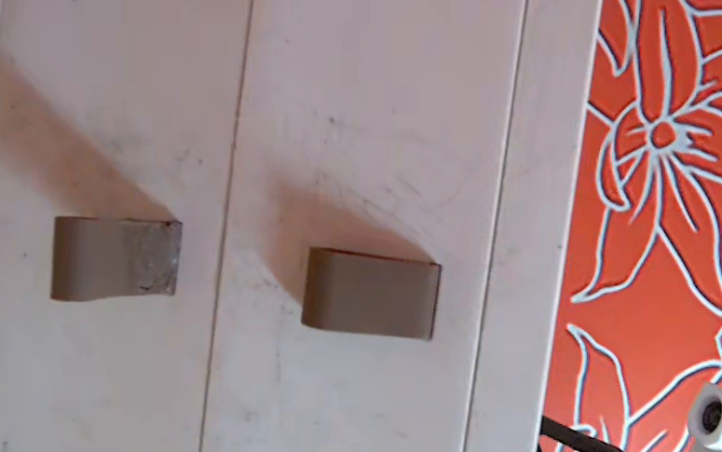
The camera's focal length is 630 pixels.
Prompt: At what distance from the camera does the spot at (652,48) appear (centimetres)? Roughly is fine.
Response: Around 70 centimetres.

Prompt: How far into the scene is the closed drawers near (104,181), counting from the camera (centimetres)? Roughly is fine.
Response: Around 18 centimetres.

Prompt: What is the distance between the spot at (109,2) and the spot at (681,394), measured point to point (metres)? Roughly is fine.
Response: Around 0.71 metres.

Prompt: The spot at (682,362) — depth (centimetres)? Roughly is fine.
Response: Around 70 centimetres.

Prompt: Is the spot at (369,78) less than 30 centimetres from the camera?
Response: Yes.

